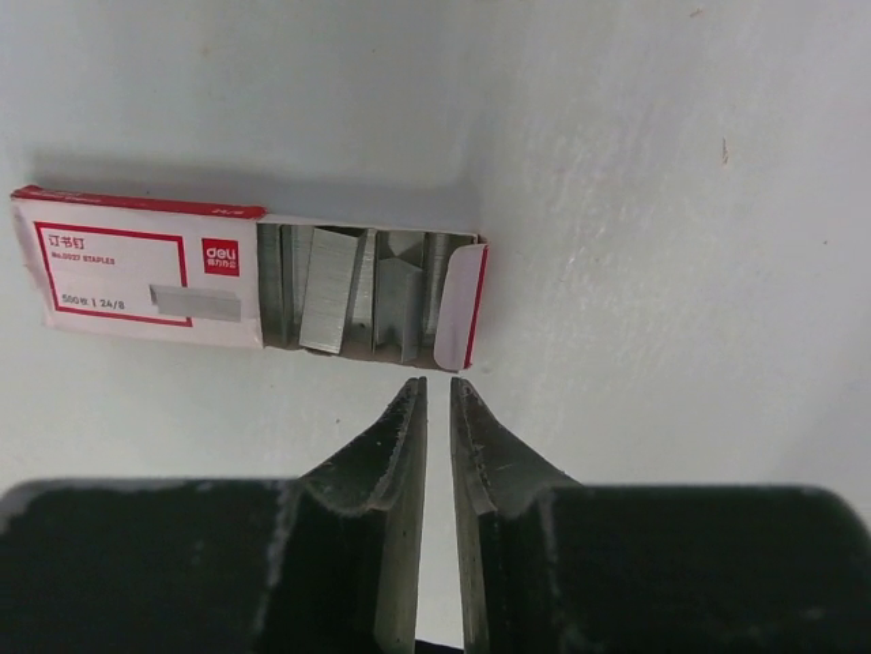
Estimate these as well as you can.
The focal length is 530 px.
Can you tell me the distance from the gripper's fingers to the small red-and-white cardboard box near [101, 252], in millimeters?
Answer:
~100 millimeters
